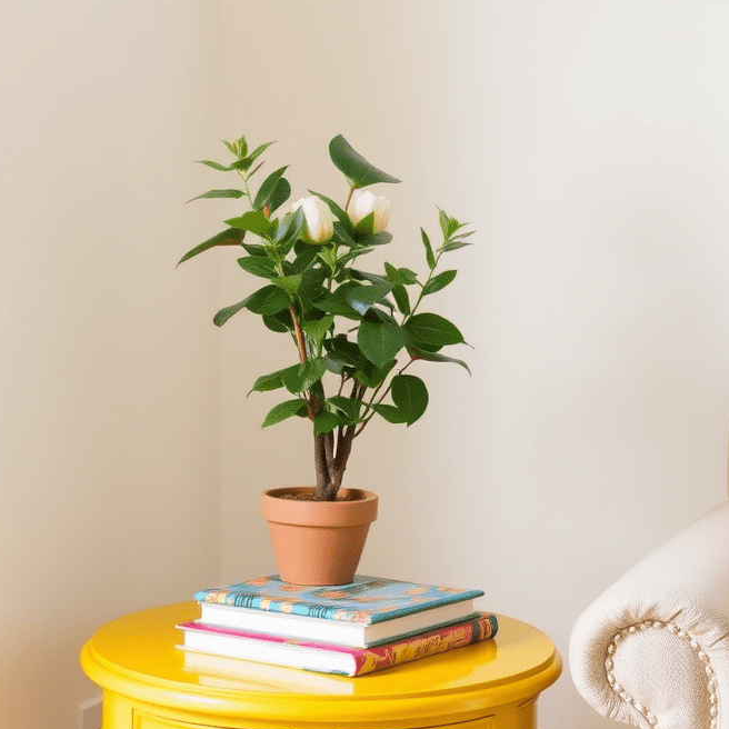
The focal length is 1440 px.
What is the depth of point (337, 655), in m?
1.488
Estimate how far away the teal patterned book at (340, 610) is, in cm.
150.2
